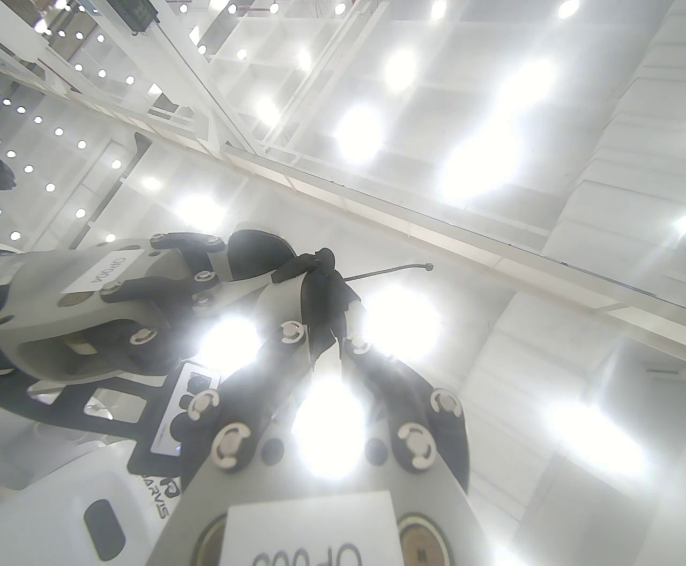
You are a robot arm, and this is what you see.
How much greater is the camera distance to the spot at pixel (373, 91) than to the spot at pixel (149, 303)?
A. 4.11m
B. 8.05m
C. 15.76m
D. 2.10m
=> A.
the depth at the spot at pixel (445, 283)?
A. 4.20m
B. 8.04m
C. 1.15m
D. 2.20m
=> A.
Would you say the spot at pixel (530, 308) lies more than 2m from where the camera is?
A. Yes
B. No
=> A.
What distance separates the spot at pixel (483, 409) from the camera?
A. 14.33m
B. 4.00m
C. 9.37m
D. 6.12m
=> B.
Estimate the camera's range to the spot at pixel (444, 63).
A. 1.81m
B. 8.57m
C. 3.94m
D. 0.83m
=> C.
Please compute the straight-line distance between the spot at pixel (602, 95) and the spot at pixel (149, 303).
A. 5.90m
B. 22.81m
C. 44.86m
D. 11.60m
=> A.
